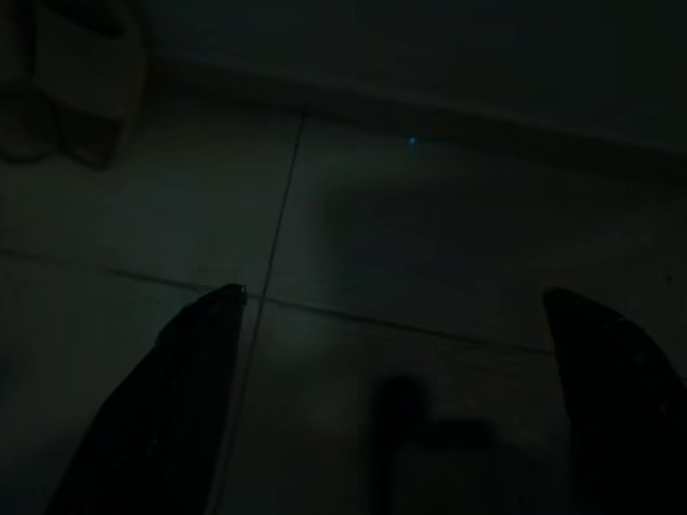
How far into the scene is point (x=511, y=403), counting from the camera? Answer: 604 mm
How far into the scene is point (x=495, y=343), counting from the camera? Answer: 619 mm
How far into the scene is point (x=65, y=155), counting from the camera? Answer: 671 mm
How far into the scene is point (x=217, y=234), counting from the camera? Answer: 656 mm
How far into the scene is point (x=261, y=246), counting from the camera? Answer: 652 mm
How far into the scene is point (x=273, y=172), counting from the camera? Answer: 670 mm
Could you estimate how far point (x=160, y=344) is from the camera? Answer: 86 mm
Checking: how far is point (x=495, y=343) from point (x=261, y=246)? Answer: 319 mm
